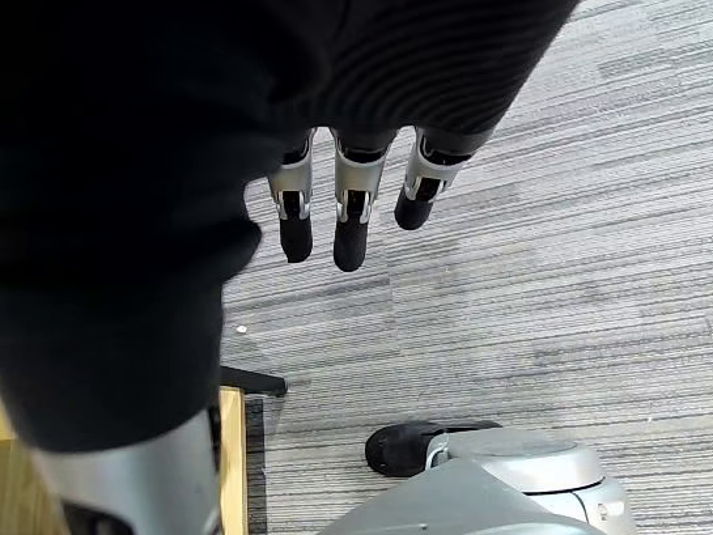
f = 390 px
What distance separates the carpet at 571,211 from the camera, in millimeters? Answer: 545 millimeters
